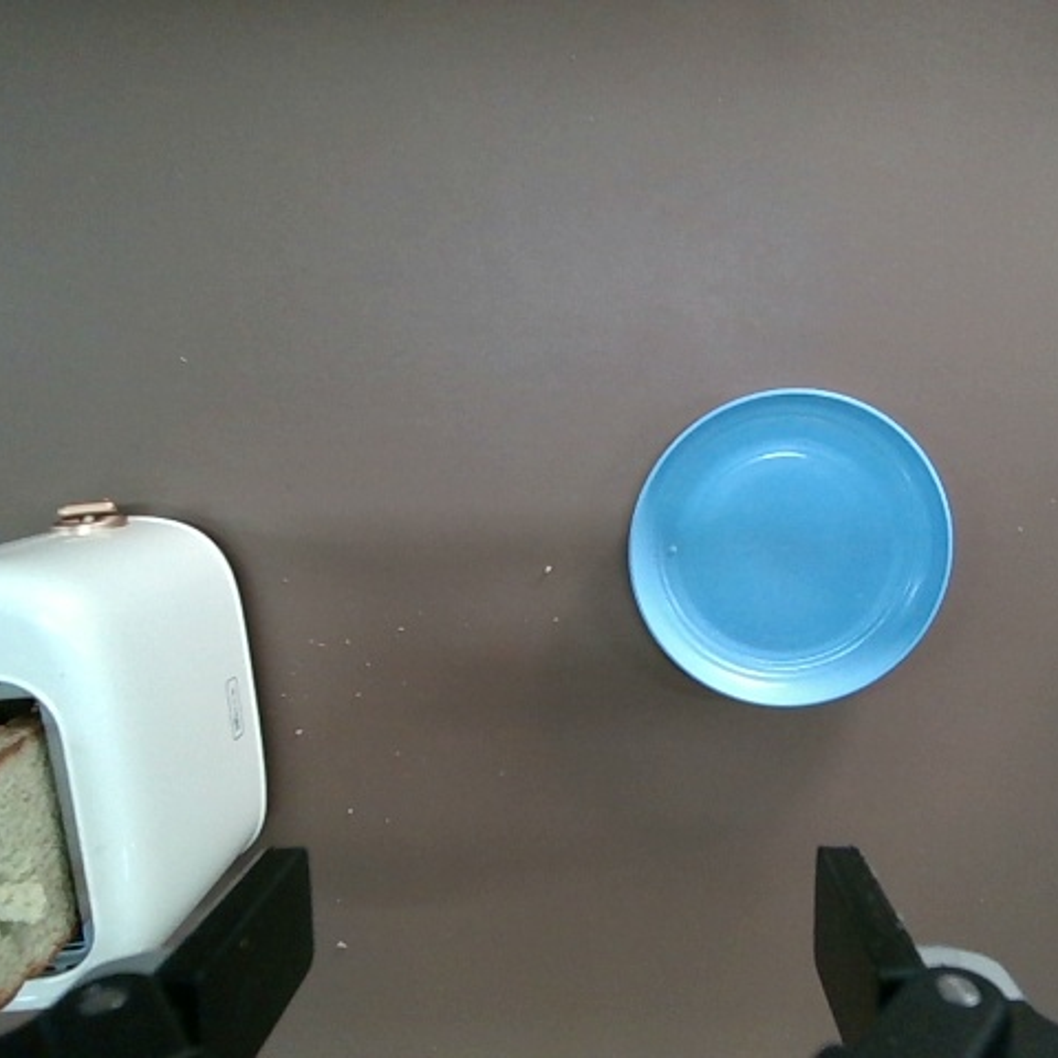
the toaster near (128, 708)/the blue plate near (794, 547) closer to camera: The toaster.
width of the blue plate near (794, 547): 0.198 metres.
